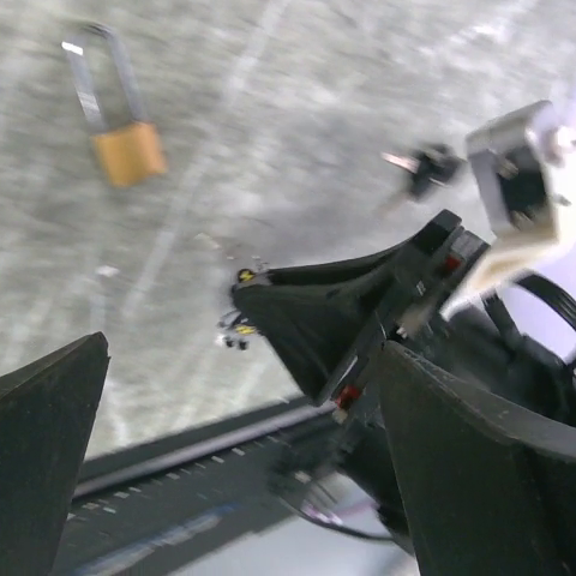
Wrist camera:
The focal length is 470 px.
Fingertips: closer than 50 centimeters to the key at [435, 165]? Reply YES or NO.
YES
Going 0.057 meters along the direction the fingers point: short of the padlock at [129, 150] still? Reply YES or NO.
YES
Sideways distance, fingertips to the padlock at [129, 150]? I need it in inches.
left: 2.4 inches
